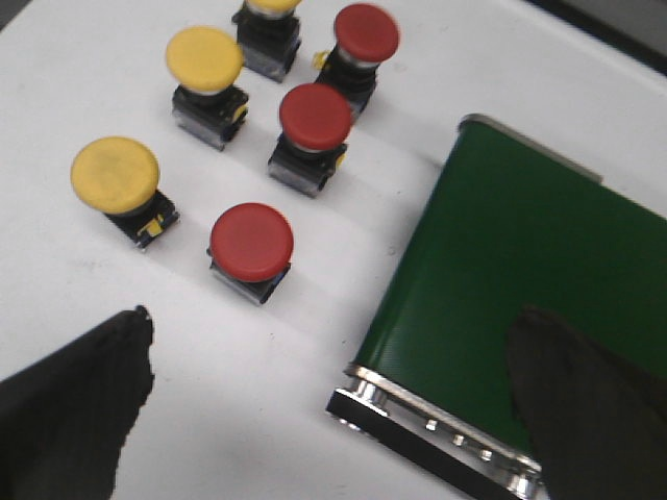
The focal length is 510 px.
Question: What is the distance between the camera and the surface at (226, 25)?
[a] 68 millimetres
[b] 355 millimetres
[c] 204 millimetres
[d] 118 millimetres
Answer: [b]

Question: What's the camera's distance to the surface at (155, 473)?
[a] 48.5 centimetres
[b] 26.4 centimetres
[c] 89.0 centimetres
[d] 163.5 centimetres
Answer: [b]

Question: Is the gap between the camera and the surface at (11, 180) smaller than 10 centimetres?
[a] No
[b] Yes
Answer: [a]

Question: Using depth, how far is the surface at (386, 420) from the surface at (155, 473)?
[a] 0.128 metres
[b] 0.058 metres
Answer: [a]

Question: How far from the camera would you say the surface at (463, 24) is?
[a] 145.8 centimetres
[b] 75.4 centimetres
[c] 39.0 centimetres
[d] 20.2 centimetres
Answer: [c]

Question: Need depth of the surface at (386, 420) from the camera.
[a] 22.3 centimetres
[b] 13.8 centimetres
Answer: [a]

